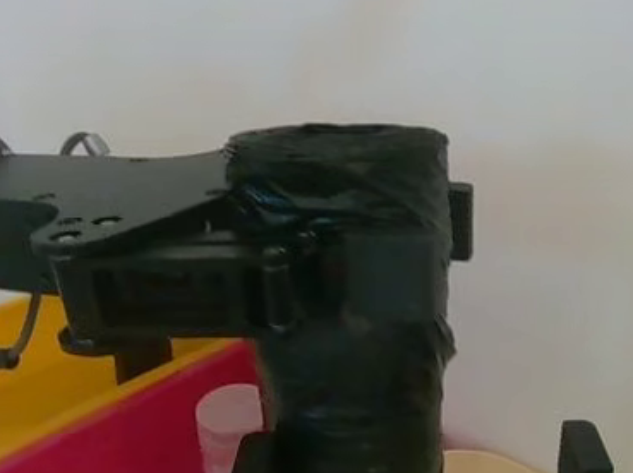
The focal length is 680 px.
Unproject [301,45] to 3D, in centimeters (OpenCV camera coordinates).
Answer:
(-0.8, -11.4, 42.0)

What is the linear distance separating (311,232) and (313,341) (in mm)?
23

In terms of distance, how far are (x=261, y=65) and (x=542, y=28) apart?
199 millimetres

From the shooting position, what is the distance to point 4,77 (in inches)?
28.84

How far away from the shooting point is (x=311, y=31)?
41.1 centimetres

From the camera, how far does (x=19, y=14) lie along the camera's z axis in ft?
2.183

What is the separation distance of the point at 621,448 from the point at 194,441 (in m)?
0.297

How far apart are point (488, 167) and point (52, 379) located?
424 mm

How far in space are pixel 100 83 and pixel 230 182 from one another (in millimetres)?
496

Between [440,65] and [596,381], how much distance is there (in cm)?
18.3

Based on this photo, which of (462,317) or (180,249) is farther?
(462,317)

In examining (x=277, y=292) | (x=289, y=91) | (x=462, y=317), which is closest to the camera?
(x=277, y=292)

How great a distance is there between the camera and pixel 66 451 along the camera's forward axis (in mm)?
419

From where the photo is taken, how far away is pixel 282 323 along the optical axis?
0.435 ft

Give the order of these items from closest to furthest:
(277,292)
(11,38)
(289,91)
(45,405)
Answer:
(277,292), (289,91), (45,405), (11,38)

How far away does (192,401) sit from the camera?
0.481m

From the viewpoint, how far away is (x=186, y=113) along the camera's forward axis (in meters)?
0.524

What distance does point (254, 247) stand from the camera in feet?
0.437

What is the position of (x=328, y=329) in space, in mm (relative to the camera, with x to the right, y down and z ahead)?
(3, 19, 140)

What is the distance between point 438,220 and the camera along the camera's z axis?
13.8cm

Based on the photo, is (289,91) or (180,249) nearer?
(180,249)

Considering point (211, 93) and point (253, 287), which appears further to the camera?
point (211, 93)

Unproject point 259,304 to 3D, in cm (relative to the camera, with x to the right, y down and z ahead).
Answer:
(-1.1, 1.3, 13.3)
